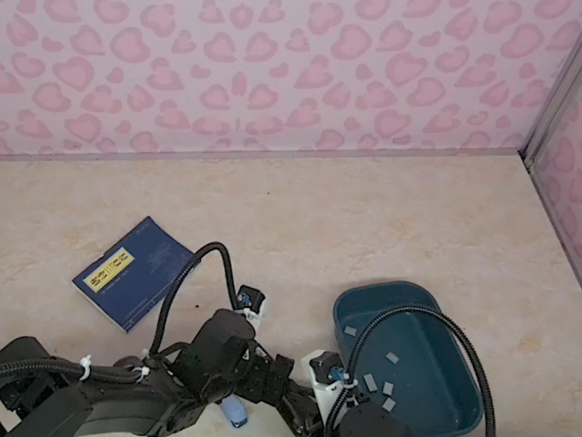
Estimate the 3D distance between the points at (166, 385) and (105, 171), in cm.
63.5
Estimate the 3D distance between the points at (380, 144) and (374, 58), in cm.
21.9
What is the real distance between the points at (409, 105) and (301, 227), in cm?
32.6
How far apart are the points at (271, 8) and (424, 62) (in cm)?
30.4
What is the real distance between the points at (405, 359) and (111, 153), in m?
0.690
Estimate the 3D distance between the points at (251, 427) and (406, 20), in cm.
71.2
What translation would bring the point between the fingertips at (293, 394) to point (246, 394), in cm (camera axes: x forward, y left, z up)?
-2.7, 6.7, 0.7
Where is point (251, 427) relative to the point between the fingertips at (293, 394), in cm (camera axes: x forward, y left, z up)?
3.4, 5.6, -5.9
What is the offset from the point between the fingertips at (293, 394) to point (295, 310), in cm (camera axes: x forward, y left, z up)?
16.2, -2.7, 8.9
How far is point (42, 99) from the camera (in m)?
1.167
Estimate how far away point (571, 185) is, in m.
1.150
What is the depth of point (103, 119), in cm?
119.8
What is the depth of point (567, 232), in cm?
116.6
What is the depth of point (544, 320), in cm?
99.8
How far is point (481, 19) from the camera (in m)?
1.042
